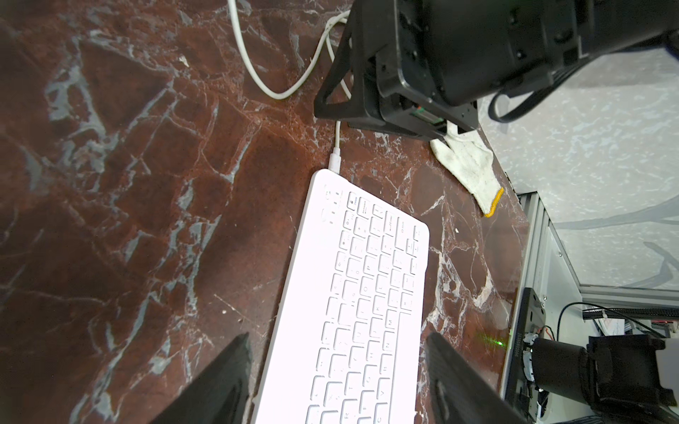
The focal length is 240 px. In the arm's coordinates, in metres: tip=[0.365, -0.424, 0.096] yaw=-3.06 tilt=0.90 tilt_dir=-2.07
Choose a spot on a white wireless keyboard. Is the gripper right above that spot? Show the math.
White wireless keyboard: at (340, 367)
Where the gripper would land: (269, 317)
Gap right in the picture: about 0.057 m
Gap up in the picture: about -0.039 m
Picture right, in the arm's axes = (cos(yaw), sin(yaw)) = (cos(-3.06), sin(-3.06)) = (-0.997, -0.082)
Picture up, in the arm's axes = (-sin(yaw), cos(yaw)) = (0.082, -0.997)
Move = gap right * picture right + gap up * picture up = 0.057 * (-0.997, -0.082) + (-0.039) * (0.082, -0.997) = (-0.060, 0.034) m
Goal = tip + move = (0.365, -0.424) + (-0.060, 0.034) = (0.305, -0.390) m
Length of the move = sqrt((-0.060)^2 + 0.034^2) = 0.069 m
Lined up (within 0.02 m)? 0.069 >= 0.02, so no
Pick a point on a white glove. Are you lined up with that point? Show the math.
White glove: at (465, 156)
Where the gripper would land: (269, 317)
Gap right in the picture: about 0.260 m
Gap up in the picture: about 0.175 m
Picture right, in the arm's axes = (cos(yaw), sin(yaw)) = (cos(-3.06), sin(-3.06)) = (-0.997, -0.082)
Picture up, in the arm's axes = (-sin(yaw), cos(yaw)) = (0.082, -0.997)
Move = gap right * picture right + gap up * picture up = 0.260 * (-0.997, -0.082) + 0.175 * (0.082, -0.997) = (-0.245, -0.196) m
Goal = tip + move = (0.365, -0.424) + (-0.245, -0.196) = (0.120, -0.620) m
Length of the move = sqrt((-0.245)^2 + (-0.196)^2) = 0.314 m
Lined up (within 0.02 m)? 0.314 >= 0.02, so no
